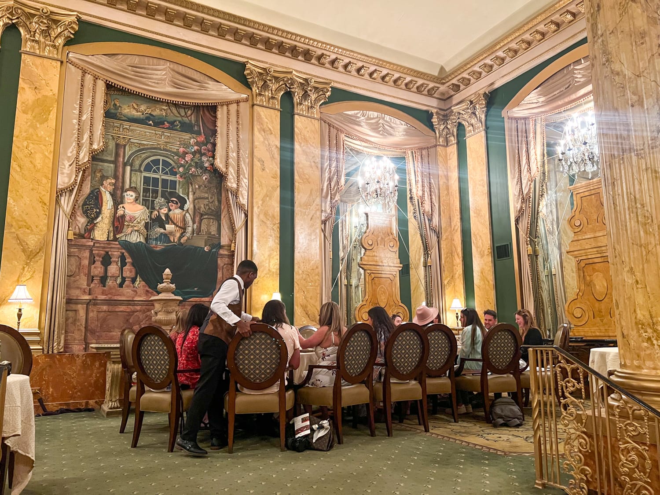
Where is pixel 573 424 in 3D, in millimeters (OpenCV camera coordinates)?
(1317, 957, 2721)

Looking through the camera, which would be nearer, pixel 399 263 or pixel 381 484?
pixel 381 484

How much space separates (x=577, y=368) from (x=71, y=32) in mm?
7272

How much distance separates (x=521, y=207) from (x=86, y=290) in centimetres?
681

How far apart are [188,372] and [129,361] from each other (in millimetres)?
1105

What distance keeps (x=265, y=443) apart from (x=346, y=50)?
6.80 m

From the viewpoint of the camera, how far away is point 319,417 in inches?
193

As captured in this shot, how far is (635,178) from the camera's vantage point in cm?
270

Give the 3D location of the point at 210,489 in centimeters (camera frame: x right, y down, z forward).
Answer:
(-70, 142, 294)

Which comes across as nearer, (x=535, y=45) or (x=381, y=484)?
(x=381, y=484)

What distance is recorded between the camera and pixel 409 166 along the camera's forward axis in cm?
960

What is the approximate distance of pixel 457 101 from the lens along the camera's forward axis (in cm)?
979

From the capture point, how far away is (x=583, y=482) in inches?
103

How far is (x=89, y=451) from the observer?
3.89 metres

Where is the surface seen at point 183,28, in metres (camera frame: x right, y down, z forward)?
(-2.24, -3.35, 7.71)

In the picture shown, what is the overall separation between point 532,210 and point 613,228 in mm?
6006

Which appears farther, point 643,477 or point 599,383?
point 599,383

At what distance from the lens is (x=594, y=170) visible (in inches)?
302

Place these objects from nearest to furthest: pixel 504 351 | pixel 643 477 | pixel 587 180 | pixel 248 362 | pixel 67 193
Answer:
pixel 643 477, pixel 248 362, pixel 504 351, pixel 67 193, pixel 587 180

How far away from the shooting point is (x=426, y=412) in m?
4.58

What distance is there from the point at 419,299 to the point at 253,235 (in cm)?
352

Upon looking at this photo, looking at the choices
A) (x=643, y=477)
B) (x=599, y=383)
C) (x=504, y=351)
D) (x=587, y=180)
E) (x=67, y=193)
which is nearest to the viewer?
(x=643, y=477)

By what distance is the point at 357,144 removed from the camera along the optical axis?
920 centimetres
